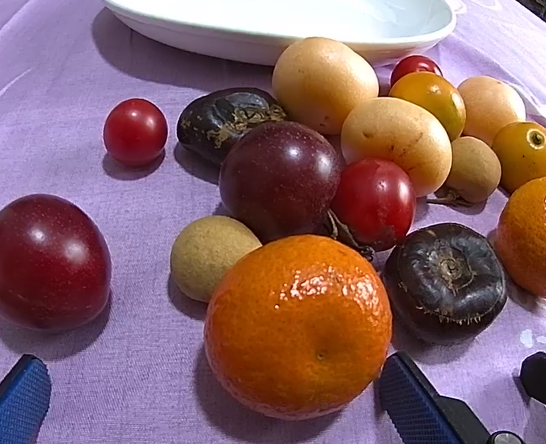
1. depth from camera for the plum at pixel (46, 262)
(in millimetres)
89 millimetres or so.
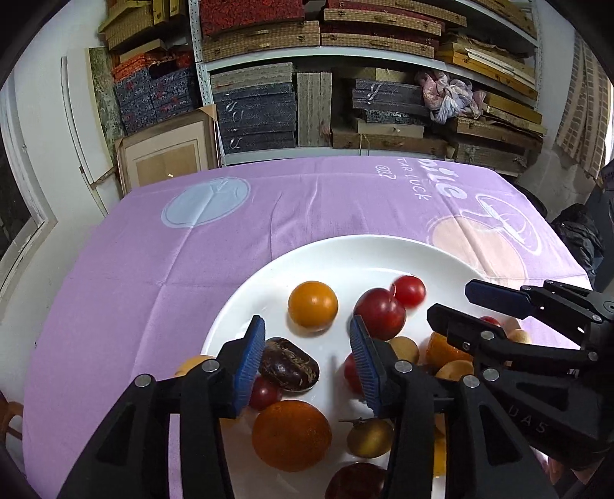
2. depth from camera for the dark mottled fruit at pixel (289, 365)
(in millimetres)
132 millimetres or so.
